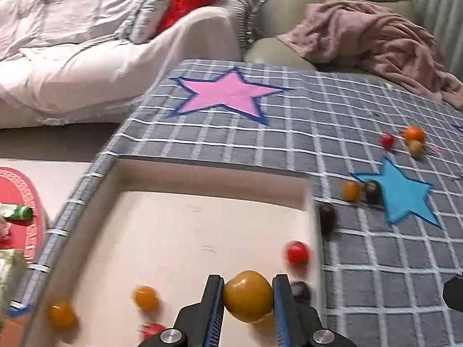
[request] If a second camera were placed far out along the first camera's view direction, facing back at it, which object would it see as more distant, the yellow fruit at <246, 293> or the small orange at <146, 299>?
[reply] the yellow fruit
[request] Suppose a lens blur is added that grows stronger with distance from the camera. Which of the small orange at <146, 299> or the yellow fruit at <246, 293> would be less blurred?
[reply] the yellow fruit
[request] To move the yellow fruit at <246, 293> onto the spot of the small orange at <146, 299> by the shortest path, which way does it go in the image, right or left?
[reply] left
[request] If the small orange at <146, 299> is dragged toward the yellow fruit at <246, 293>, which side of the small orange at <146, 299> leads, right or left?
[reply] right
